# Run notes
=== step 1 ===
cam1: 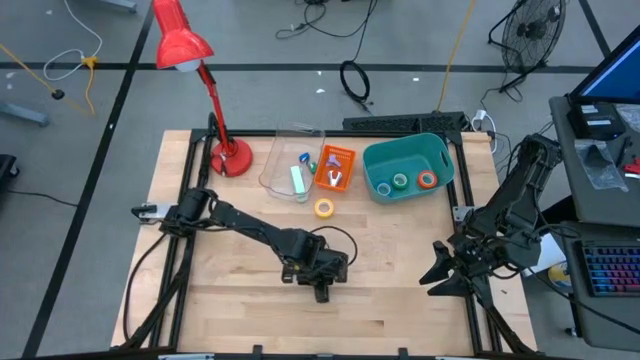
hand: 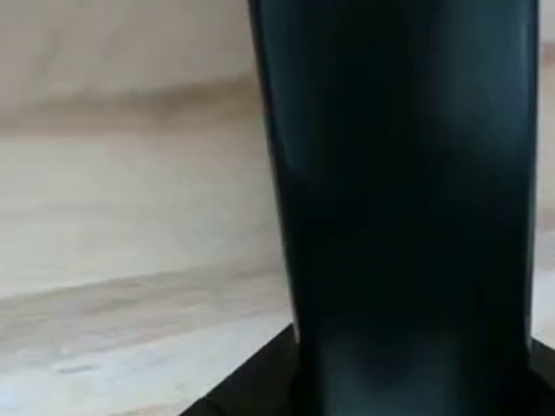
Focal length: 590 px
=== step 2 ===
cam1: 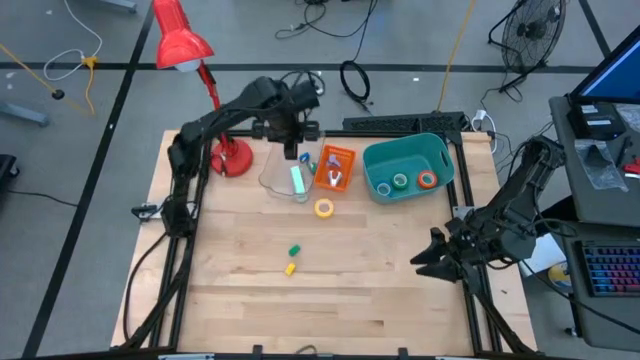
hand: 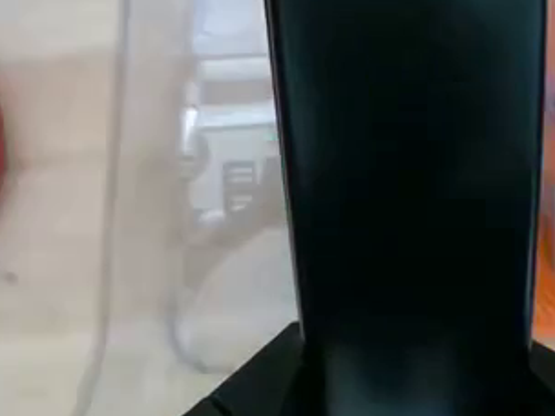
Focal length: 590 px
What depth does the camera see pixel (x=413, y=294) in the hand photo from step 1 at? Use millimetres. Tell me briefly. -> Looks like 73 mm.
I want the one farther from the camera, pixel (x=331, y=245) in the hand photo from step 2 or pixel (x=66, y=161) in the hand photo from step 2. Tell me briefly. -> Looks like pixel (x=66, y=161) in the hand photo from step 2.
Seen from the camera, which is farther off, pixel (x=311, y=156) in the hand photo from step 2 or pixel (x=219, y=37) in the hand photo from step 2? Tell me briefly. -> My answer is pixel (x=219, y=37) in the hand photo from step 2.
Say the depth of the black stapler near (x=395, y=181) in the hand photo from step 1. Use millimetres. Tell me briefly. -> Looks like 69 mm.
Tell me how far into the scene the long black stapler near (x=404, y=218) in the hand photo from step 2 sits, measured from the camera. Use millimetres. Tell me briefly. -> That's 71 mm.
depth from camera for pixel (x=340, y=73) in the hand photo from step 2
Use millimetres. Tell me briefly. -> Roughly 67 mm from the viewpoint.
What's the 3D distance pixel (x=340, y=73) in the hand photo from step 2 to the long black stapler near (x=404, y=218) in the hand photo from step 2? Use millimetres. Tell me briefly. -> Just about 19 mm.
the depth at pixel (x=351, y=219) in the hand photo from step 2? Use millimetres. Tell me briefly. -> About 72 mm from the camera.
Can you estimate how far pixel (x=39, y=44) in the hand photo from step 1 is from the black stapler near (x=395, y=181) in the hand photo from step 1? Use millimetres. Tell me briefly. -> Close to 88 mm.
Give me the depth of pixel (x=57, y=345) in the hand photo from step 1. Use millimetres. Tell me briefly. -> Pixel (x=57, y=345) in the hand photo from step 1 sits about 162 mm away.
